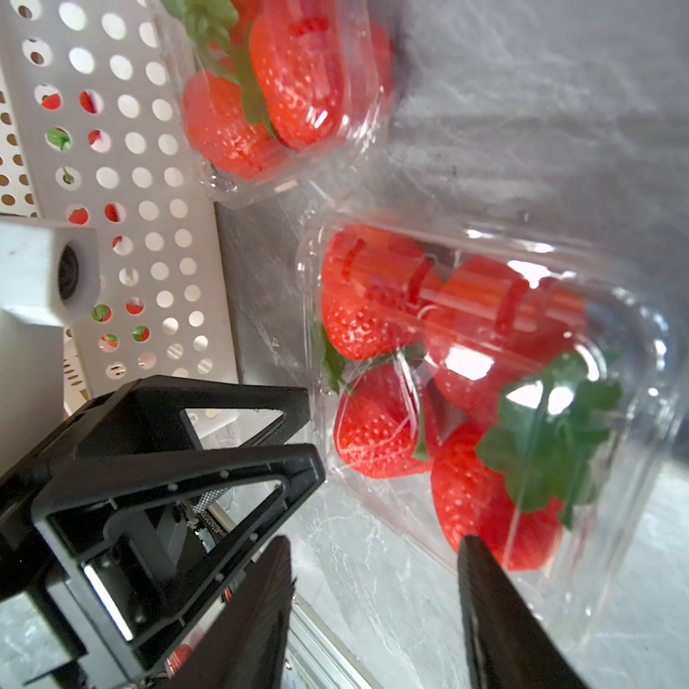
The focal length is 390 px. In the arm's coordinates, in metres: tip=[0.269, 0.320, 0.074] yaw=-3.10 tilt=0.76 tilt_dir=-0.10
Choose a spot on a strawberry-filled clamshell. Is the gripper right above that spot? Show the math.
Strawberry-filled clamshell: pixel (507, 371)
Where the gripper would land: (442, 494)
Offset right in the picture ~ 0.014 m
Offset up in the picture ~ 0.040 m
Picture right, in the arm's axes = (cos(yaw), sin(yaw)) = (cos(-3.10), sin(-3.10)) = (-0.999, -0.042)
Picture up, in the arm's axes = (-sin(yaw), cos(yaw)) = (0.042, -0.999)
Move = offset right * picture right + offset up * picture up = 0.014 * (-0.999, -0.042) + 0.040 * (0.042, -0.999) = (-0.012, -0.041) m
New position = tip + move = (0.269, 0.320) + (-0.012, -0.041) = (0.257, 0.279) m
Distance to move = sqrt((-0.012)**2 + (-0.041)**2) = 0.043 m
Lined up (within 0.02 m)? 0.043 >= 0.02, so no
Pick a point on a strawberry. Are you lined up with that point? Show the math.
Strawberry: pixel (472, 503)
Where the gripper would land: (442, 494)
Offset right in the picture ~ 0.010 m
Offset up in the picture ~ 0.003 m
Picture right, in the arm's axes = (cos(yaw), sin(yaw)) = (cos(-3.10), sin(-3.10)) = (-0.999, -0.042)
Picture up, in the arm's axes = (-sin(yaw), cos(yaw)) = (0.042, -0.999)
Move = offset right * picture right + offset up * picture up = 0.010 * (-0.999, -0.042) + 0.003 * (0.042, -0.999) = (-0.010, -0.003) m
New position = tip + move = (0.269, 0.320) + (-0.010, -0.003) = (0.259, 0.317) m
Distance to move = sqrt((-0.010)**2 + (-0.003)**2) = 0.010 m
Lined up (within 0.02 m)? 0.010 < 0.02, so yes
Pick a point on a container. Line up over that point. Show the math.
Container: pixel (277, 68)
Where the gripper would land: (442, 494)
Offset right in the picture ~ -0.054 m
Offset up in the picture ~ 0.106 m
Picture right, in the arm's axes = (cos(yaw), sin(yaw)) = (cos(-3.10), sin(-3.10)) = (-0.999, -0.042)
Picture up, in the arm's axes = (-sin(yaw), cos(yaw)) = (0.042, -0.999)
Move = offset right * picture right + offset up * picture up = -0.054 * (-0.999, -0.042) + 0.106 * (0.042, -0.999) = (0.058, -0.104) m
New position = tip + move = (0.269, 0.320) + (0.058, -0.104) = (0.327, 0.216) m
Distance to move = sqrt(0.058**2 + (-0.104)**2) = 0.119 m
Lined up to begin with (within 0.02 m)? 0.119 >= 0.02, so no
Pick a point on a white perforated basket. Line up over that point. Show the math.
White perforated basket: pixel (20, 51)
Where the gripper would land: (442, 494)
Offset right in the picture ~ -0.175 m
Offset up in the picture ~ 0.123 m
Picture right, in the arm's axes = (cos(yaw), sin(yaw)) = (cos(-3.10), sin(-3.10)) = (-0.999, -0.042)
Picture up, in the arm's axes = (-sin(yaw), cos(yaw)) = (0.042, -0.999)
Move = offset right * picture right + offset up * picture up = -0.175 * (-0.999, -0.042) + 0.123 * (0.042, -0.999) = (0.180, -0.116) m
New position = tip + move = (0.269, 0.320) + (0.180, -0.116) = (0.449, 0.204) m
Distance to move = sqrt(0.180**2 + (-0.116)**2) = 0.214 m
Lined up to begin with (within 0.02 m)? 0.214 >= 0.02, so no
